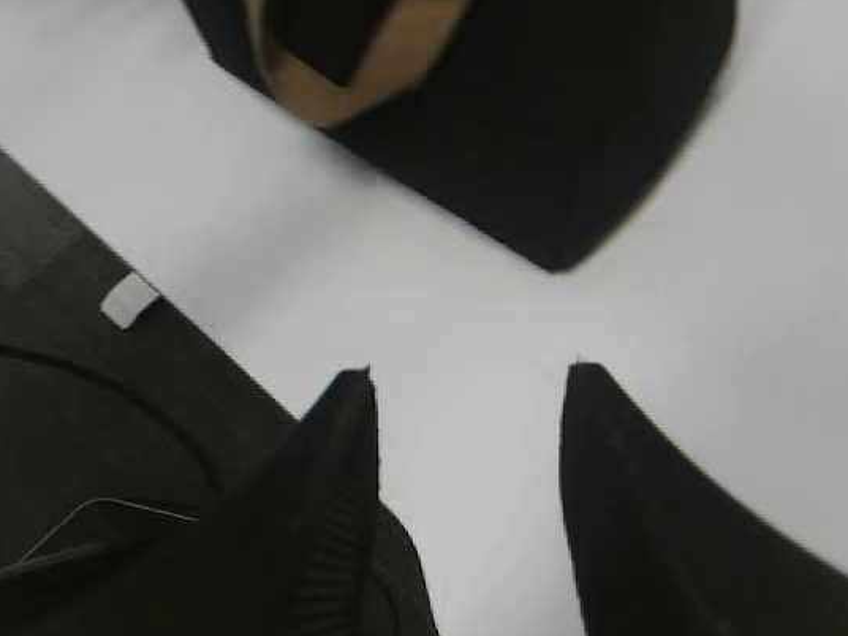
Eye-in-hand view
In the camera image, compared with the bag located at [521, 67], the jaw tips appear lower.
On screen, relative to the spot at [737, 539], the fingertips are higher.
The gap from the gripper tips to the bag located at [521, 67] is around 22.6 cm.
